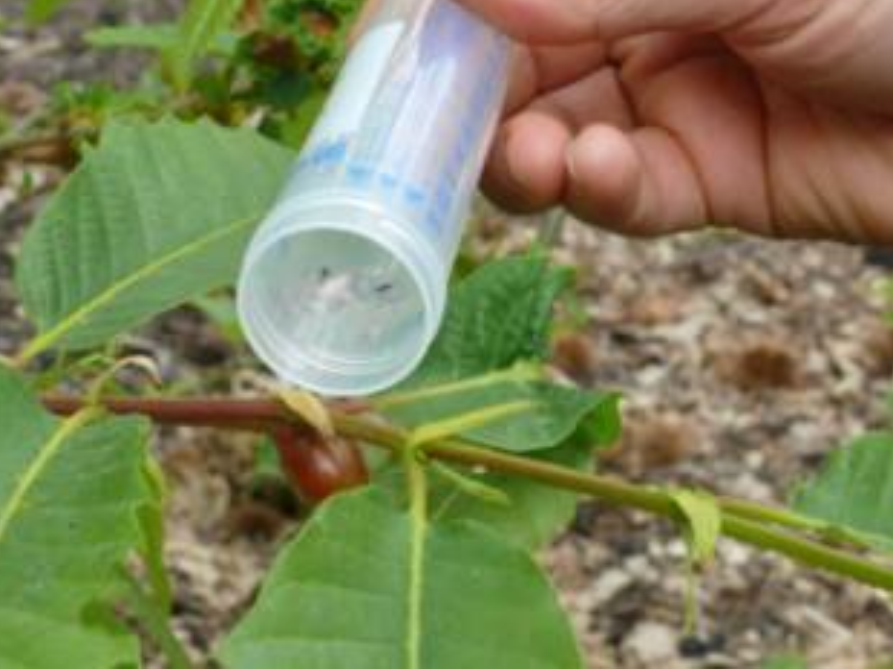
Depth-wise, of pixel (x=854, y=171) and the green leaf at (x=145, y=229), the nearer is the green leaf at (x=145, y=229).
Depth-wise, of pixel (x=698, y=162) and the plastic vial, the nearer is the plastic vial.
The green leaf at (x=145, y=229) and the plastic vial at (x=378, y=200) sit about 4 cm from each other.
The range from the camera to pixel (x=332, y=330) is 41 cm.
Pixel (x=393, y=93) has a depth from the camera of 42 cm.
